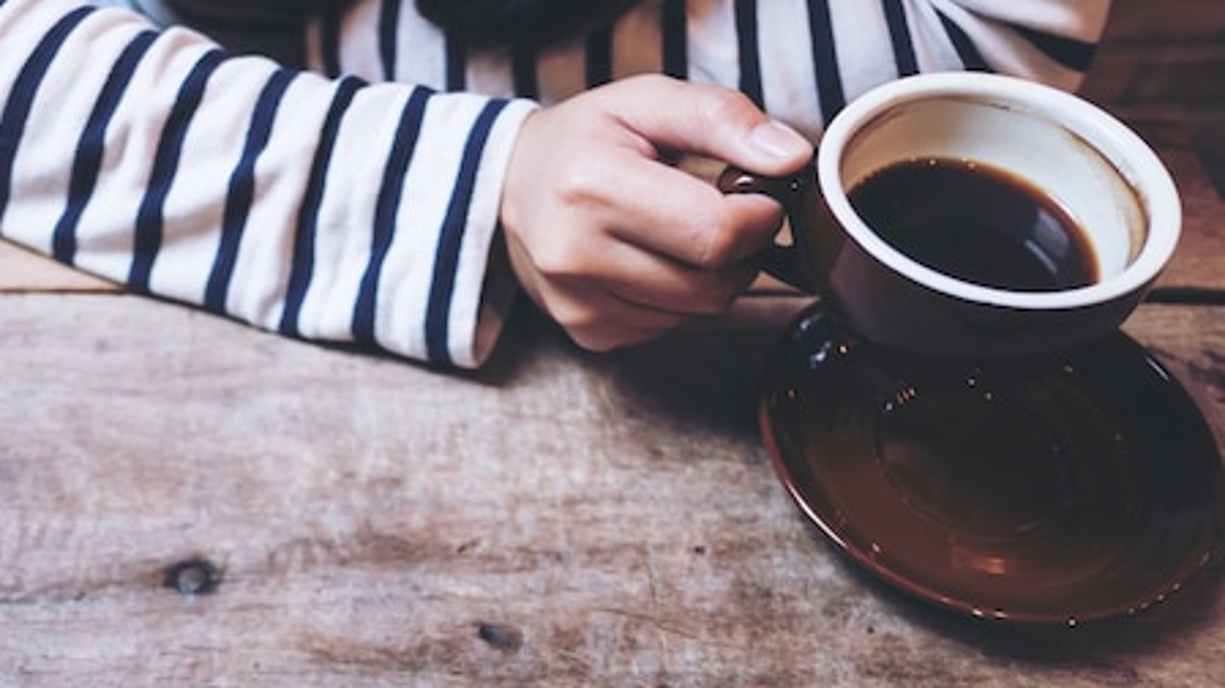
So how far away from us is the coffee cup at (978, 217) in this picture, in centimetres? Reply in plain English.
Relative to the camera, the coffee cup at (978, 217) sits at a depth of 57.7 cm.
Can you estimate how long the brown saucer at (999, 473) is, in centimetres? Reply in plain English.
The physical length of the brown saucer at (999, 473) comes to roughly 14.0 cm.
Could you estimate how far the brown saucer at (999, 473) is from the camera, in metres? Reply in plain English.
Looking through the camera, the brown saucer at (999, 473) is about 0.596 m away.
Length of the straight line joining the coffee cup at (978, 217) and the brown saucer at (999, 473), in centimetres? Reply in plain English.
The brown saucer at (999, 473) lies at a distance from the coffee cup at (978, 217) of about 7.7 cm.
